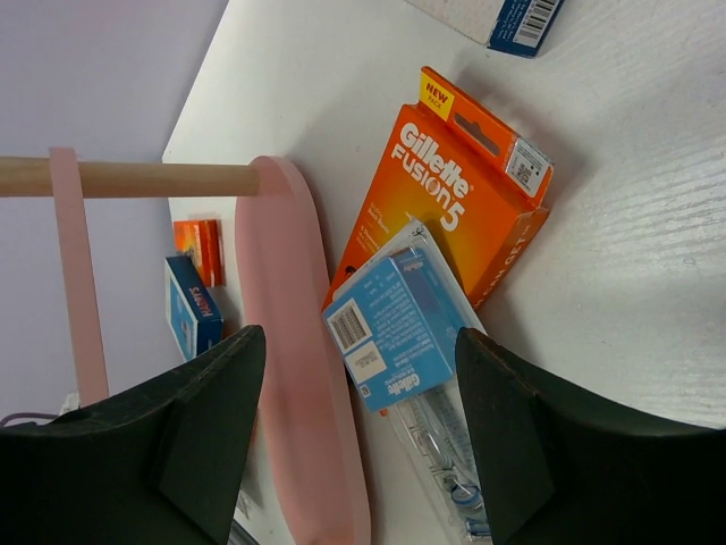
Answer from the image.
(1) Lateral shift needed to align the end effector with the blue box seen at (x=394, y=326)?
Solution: 0.021 m to the right
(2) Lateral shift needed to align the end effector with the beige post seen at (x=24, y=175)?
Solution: 0.246 m to the left
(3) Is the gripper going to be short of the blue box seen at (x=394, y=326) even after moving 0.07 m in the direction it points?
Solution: No
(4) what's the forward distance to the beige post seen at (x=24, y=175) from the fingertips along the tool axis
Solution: About 0.183 m
